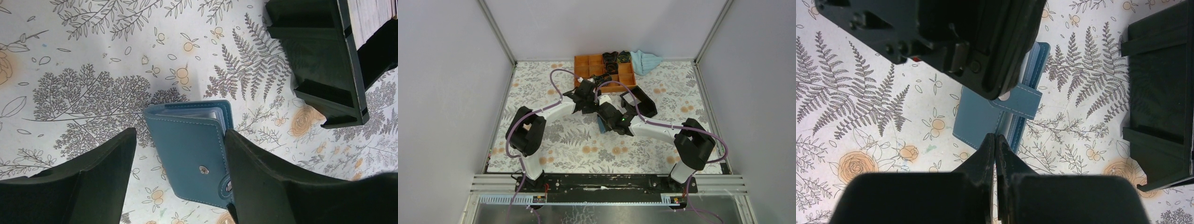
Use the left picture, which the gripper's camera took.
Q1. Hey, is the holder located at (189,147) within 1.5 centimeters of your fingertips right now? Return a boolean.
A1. False

